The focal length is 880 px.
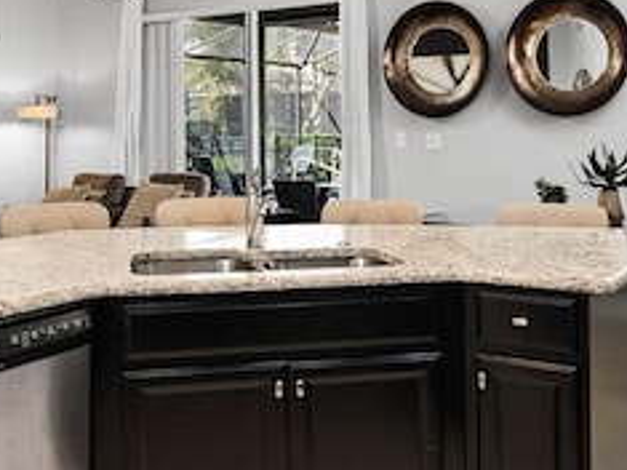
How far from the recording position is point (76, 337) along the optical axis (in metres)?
2.11

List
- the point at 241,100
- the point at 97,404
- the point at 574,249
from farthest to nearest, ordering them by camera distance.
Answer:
the point at 241,100, the point at 574,249, the point at 97,404

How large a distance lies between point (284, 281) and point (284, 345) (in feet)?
0.57

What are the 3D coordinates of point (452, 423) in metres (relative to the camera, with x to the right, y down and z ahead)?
(0.36, 0.48, 2.36)

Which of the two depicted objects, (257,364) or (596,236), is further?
(596,236)

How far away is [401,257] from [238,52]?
5.34m

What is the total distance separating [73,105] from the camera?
8.54m

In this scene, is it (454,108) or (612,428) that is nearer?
(612,428)

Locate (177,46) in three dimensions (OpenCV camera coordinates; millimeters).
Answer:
(-1242, -1721, 7821)

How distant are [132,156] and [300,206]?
2.18 meters

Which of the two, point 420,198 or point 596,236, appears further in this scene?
point 420,198

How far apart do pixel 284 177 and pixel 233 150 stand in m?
0.56

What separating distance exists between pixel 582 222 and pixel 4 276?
7.71 ft

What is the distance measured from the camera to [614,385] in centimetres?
239

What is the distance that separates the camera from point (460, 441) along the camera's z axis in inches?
93.0

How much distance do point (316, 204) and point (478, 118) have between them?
4.45ft

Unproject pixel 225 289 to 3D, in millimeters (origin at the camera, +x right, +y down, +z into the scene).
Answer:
(-216, 127, 2175)

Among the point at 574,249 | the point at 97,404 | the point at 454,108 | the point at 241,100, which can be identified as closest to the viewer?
the point at 97,404

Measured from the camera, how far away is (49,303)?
6.58ft

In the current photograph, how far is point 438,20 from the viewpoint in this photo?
620cm

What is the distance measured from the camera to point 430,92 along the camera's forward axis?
20.8 ft

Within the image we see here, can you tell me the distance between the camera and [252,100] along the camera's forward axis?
24.8ft

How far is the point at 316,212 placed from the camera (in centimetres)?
657
